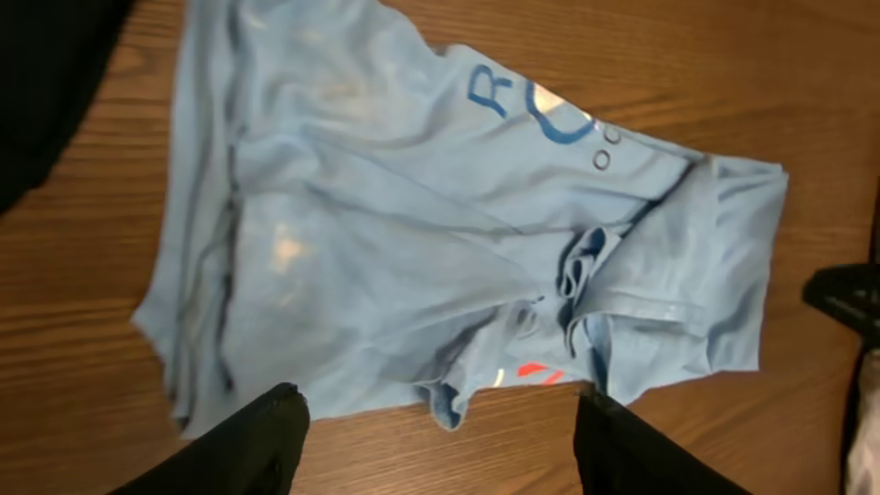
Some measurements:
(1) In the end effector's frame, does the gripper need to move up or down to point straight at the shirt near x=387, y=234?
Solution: Down
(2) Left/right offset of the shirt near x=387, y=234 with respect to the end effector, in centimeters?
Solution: Left: 3.4 cm
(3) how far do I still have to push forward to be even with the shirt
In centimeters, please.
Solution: 18.1 cm
